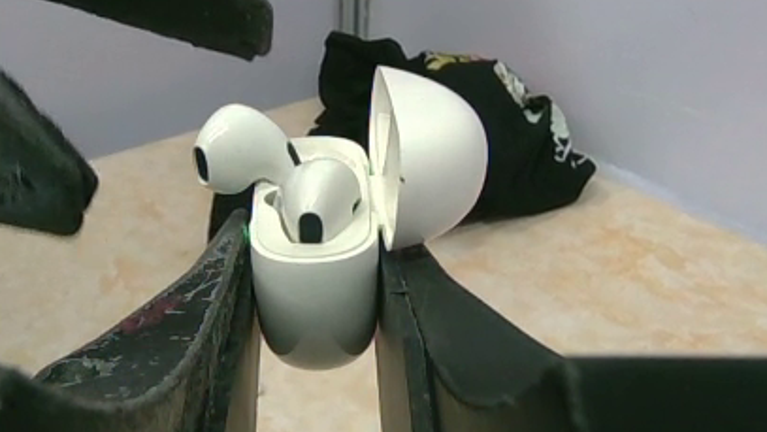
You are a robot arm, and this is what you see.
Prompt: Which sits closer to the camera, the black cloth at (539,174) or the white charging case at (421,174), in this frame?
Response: white charging case

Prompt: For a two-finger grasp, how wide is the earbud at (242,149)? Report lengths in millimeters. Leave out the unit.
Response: 15

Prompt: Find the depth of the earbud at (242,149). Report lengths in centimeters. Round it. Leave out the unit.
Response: 13

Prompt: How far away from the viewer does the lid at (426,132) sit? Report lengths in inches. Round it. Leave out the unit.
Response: 5

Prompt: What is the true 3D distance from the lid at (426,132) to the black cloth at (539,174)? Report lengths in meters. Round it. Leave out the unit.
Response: 0.56

